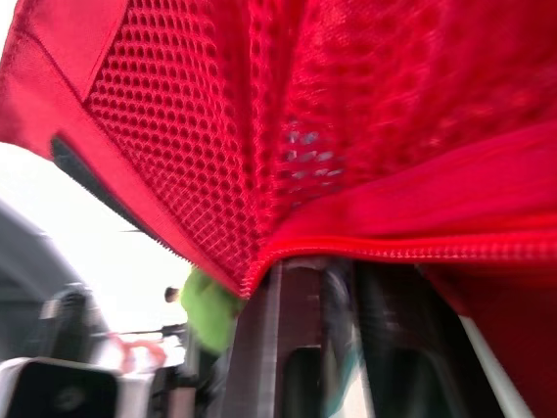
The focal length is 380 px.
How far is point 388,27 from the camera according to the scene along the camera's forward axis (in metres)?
0.065

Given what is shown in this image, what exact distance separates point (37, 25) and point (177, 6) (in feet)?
0.178

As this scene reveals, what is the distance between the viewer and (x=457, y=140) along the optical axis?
0.065 metres

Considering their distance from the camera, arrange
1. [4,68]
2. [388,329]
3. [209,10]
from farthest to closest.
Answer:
[4,68]
[209,10]
[388,329]

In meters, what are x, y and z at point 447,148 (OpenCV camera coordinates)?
(0.030, -0.011, 0.067)

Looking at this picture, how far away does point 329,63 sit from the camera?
7.0 cm

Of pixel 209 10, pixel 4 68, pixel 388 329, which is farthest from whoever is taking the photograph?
pixel 4 68

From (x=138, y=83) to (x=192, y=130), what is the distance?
2.4 cm

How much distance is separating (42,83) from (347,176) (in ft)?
0.350

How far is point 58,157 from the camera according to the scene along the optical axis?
13.1 cm

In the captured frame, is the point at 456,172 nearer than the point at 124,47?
Yes

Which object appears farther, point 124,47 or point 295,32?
point 124,47

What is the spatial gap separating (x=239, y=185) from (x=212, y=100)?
21mm

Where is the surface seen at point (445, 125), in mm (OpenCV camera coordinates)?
(29, -14, 65)

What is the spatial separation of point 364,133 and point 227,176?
3.6 cm

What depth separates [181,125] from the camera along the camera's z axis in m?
0.099

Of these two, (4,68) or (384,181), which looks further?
(4,68)

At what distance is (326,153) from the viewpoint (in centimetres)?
7.7

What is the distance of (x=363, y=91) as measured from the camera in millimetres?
70

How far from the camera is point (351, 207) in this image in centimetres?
7.4

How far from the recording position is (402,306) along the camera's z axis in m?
0.061

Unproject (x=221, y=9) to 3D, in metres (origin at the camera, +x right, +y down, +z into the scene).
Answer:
(-0.012, -0.042, 0.082)

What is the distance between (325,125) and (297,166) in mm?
10
